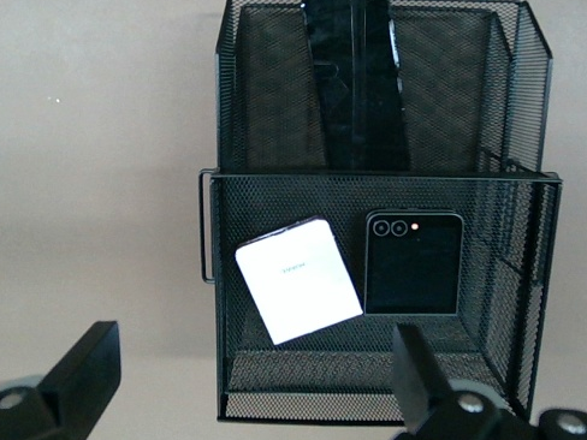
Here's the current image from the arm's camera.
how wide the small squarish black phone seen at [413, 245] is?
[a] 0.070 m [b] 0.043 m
[a] 0.070 m
